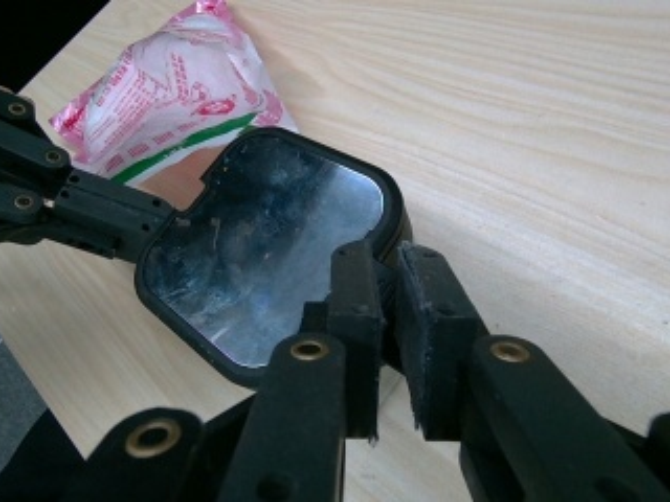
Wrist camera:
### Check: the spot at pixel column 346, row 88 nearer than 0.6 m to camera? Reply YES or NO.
YES

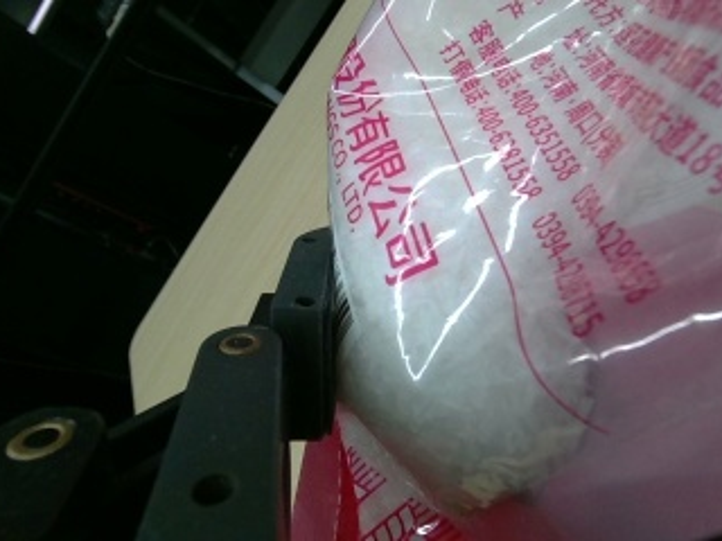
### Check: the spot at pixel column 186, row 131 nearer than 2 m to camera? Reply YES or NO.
YES

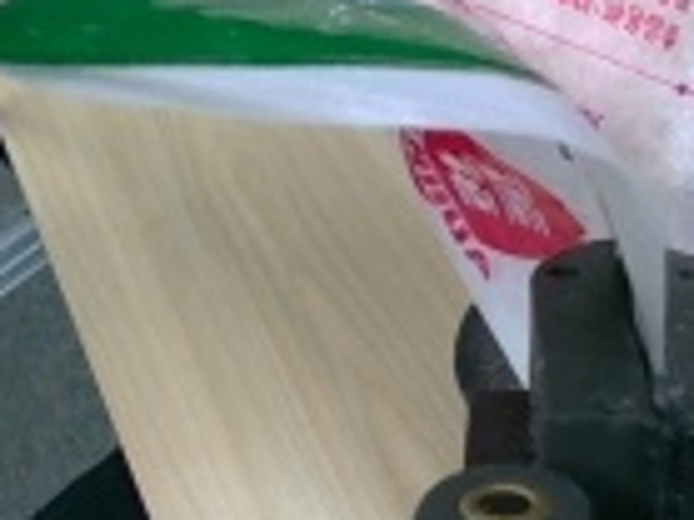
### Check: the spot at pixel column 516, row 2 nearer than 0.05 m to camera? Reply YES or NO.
NO

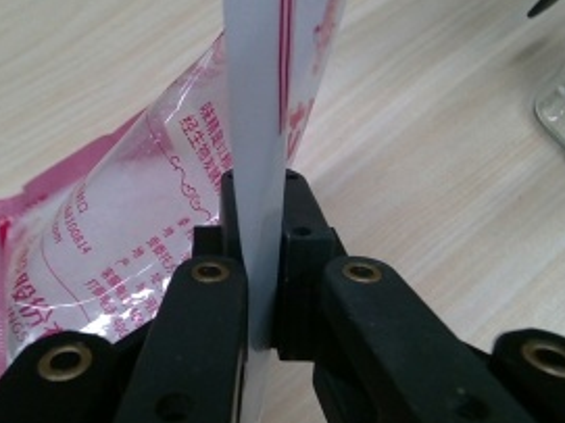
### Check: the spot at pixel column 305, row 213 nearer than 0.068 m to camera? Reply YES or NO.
NO

